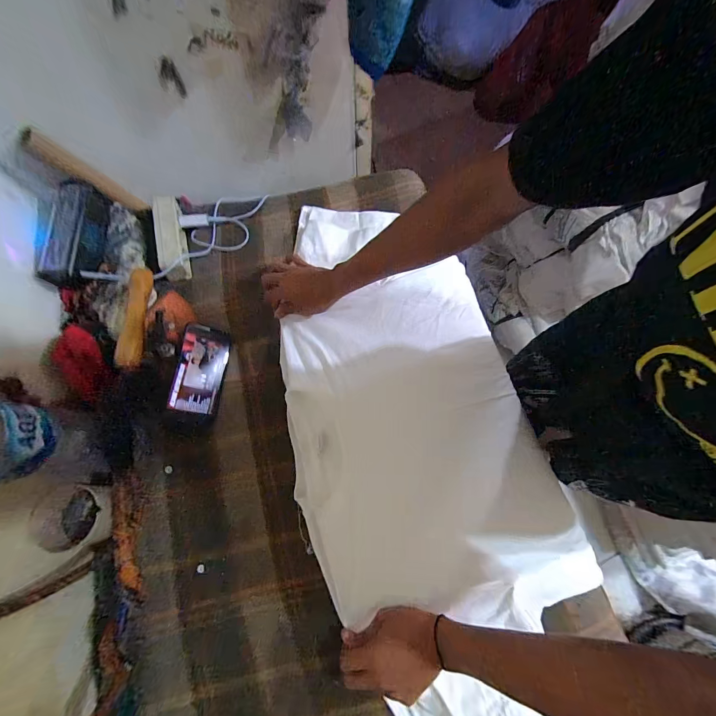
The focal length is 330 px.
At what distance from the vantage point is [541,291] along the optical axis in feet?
3.76

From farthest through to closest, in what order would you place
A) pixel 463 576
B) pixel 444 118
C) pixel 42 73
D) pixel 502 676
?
pixel 444 118 > pixel 42 73 > pixel 463 576 > pixel 502 676

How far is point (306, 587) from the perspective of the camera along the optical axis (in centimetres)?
47.7

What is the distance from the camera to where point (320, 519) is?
1.595 feet

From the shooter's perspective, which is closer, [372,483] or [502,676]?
[502,676]

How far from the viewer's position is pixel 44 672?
39.3 centimetres

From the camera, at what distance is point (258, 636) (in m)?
0.46

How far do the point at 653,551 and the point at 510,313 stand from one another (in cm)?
96.2

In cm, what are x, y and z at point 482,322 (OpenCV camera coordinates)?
(22.5, -6.4, 59.1)

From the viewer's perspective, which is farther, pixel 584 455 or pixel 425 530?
pixel 584 455

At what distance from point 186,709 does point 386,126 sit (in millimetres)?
1105

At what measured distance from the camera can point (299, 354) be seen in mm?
569

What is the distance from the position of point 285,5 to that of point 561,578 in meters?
0.97

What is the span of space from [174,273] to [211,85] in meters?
0.34

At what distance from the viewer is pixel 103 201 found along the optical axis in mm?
594

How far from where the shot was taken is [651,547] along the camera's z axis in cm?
114.6

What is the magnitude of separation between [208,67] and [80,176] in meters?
0.29

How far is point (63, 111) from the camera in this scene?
1.880 ft

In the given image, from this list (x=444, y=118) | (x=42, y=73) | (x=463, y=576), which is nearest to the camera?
(x=463, y=576)

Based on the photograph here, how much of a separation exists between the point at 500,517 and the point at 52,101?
1.00m

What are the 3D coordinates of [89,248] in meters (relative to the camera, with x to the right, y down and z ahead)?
(-0.448, -0.183, 0.545)

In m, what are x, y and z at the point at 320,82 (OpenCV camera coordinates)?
(-0.072, -0.539, 0.639)

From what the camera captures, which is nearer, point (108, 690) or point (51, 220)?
point (108, 690)
